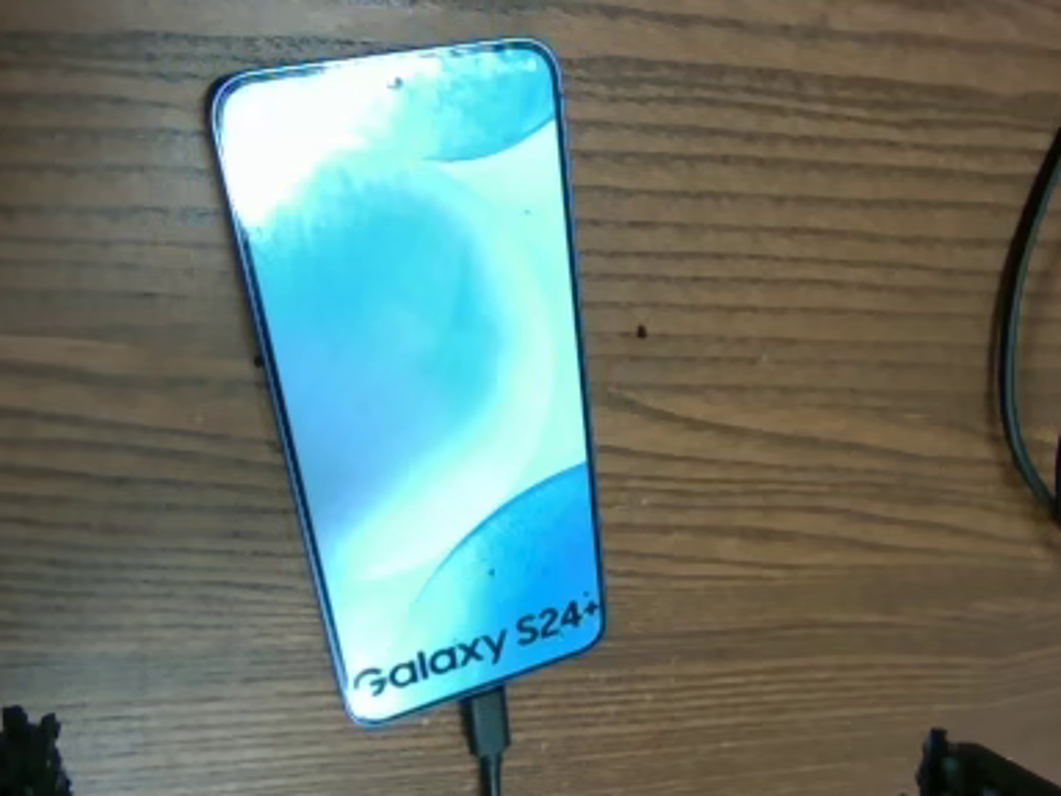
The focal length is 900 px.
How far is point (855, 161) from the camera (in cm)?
24.6
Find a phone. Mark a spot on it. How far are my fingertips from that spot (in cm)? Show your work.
Where the fingertips would meet: at (490, 779), depth ≈ 9.5 cm
Phone: at (390, 153), depth ≈ 18.8 cm
Ahead = object depth − fingertip depth = 18.8 − 9.5 = 9.3 cm
Right of the fingertips ≈ -2.2 cm
Down from the fingertips ≈ -9.8 cm
Total distance = √(ahead² + right² + down²) = √(9.3² + (-2.2)² + (-9.8)²) = 13.7 cm
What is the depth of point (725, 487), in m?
0.265
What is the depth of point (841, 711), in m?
0.320
